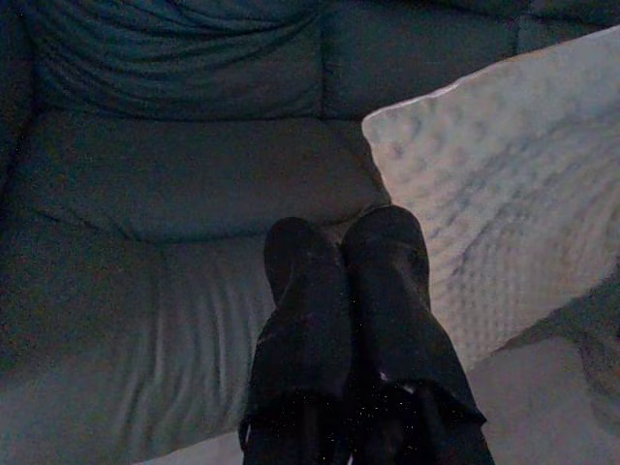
Question: How much distance separates the camera from pixel <109, 322>, in centimeters? Tell me briefly.
Answer: Maybe 37.3 cm.

Question: What distance is there between pixel <48, 83> and pixel <151, 52>, in centimeters? Tell me briefly.
Answer: Roughly 15.8 cm in a straight line.

Question: Is the camera more than 40 cm away from pixel <454, 264>? Yes or no?
Answer: no

Question: How far from the camera would you say pixel <48, 83> is, in centimeters? Tell me briefly.
Answer: Estimated at 58.3 cm.

Question: Nearer to camera: pixel <113, 16>, or pixel <133, 446>? Answer in a sentence.
Answer: It's pixel <133, 446>.

Question: Length of the straight line joining pixel <25, 78> and pixel <133, 446>, in centimeters? Answer in a sentence.
Answer: I'd say 51.1 cm.

Question: How much distance separates the camera from pixel <25, 78>, in centimeters? Tell me briefly.
Answer: Maybe 55.1 cm.

Question: How far is pixel <151, 52> from me, looking through this camera, in centimeters? Answer in a sentence.
Answer: Its depth is about 58.7 cm.

